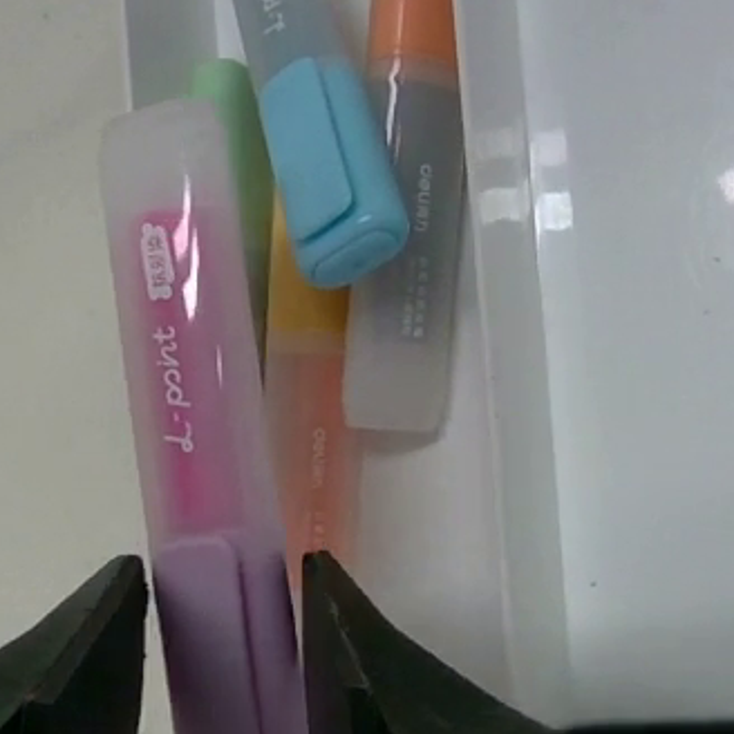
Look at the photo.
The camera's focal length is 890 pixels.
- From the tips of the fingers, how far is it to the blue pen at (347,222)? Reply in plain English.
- From the fingertips, the distance to the blue pen at (347,222) comes to 72 mm.
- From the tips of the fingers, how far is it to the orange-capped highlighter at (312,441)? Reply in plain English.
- From the fingertips, the distance to the orange-capped highlighter at (312,441) comes to 64 mm.
